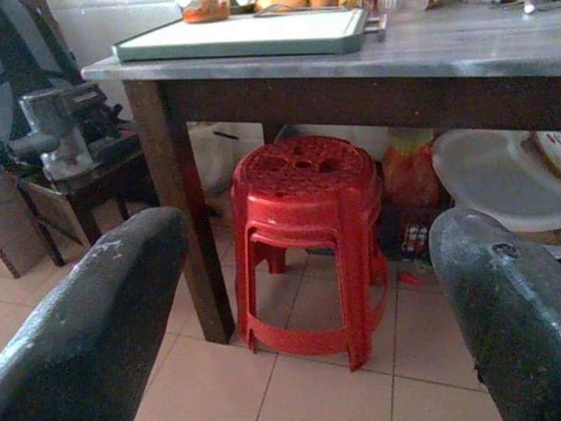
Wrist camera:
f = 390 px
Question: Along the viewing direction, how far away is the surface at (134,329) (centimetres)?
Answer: Roughly 6.9 cm.

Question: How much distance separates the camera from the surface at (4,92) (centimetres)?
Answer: Close to 92.9 cm.

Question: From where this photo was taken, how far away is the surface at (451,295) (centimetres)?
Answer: It's roughly 8.7 cm from the lens.

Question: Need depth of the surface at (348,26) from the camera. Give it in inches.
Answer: Approximately 21.8 in.

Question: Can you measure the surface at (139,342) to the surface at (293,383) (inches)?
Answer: They're about 34.7 in apart.

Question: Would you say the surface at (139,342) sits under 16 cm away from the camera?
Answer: yes

